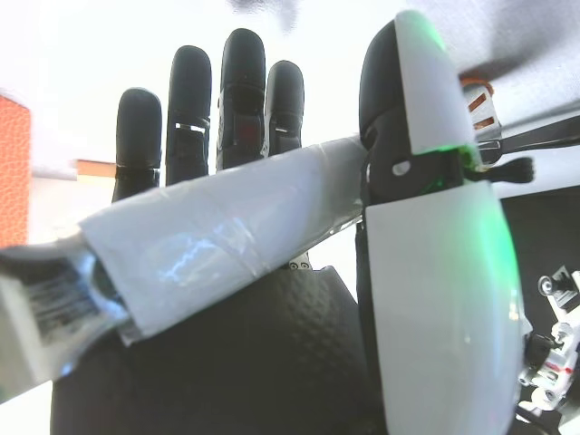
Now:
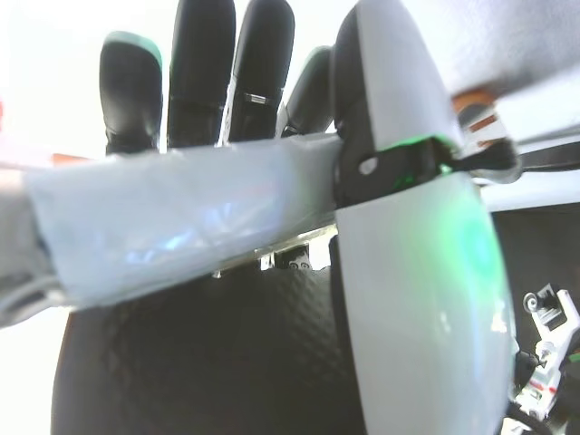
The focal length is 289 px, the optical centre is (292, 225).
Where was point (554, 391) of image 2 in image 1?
[570, 371]
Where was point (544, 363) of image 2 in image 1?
[561, 345]
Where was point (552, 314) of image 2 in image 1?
[568, 296]
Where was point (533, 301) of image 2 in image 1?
[548, 284]
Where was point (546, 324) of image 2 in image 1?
[563, 307]
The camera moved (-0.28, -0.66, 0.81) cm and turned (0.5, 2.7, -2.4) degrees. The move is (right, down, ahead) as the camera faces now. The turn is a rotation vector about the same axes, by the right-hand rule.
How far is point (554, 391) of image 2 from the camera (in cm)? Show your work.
Same point in image 1: (570, 371)
Lens distortion: too large to triangulate
Depth by eye: about 26.4 cm
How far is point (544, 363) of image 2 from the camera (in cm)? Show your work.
Same point in image 1: (561, 345)
Lens distortion: too large to triangulate
Depth by eye: about 30.2 cm
